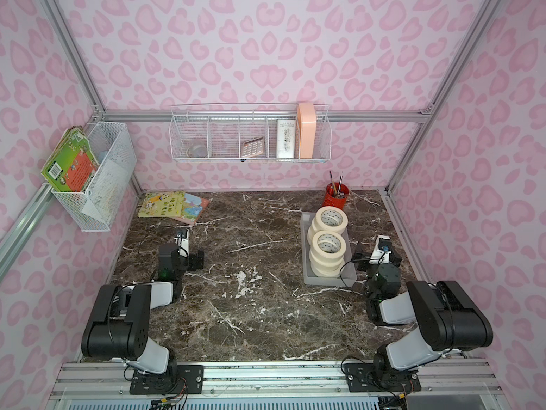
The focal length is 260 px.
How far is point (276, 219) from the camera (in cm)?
113.1
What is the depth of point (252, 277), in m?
0.96
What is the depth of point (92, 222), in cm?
79.0
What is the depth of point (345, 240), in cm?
92.0
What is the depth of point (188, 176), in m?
1.22
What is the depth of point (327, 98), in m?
0.94
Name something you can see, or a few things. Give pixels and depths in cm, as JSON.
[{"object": "white patterned card", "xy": [286, 148], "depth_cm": 95.4}, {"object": "long white wire shelf", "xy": [197, 132], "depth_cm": 100.8}, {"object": "small pink calculator", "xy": [253, 147], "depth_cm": 95.8}, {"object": "pink box", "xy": [306, 120], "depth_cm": 82.8}, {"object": "yellow picture book", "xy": [156, 204], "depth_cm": 118.4}, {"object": "clear tape roll", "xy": [193, 151], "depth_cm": 95.0}]
